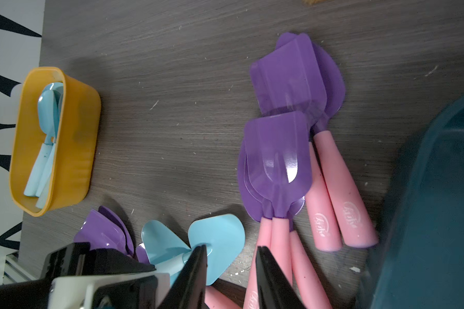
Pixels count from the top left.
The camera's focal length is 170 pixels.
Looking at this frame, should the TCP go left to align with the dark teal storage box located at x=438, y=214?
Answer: No
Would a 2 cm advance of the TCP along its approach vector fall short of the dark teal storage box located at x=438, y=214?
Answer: Yes
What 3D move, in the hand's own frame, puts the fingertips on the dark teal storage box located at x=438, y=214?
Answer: Right 17.8 cm; down 2.3 cm; forward 5.4 cm
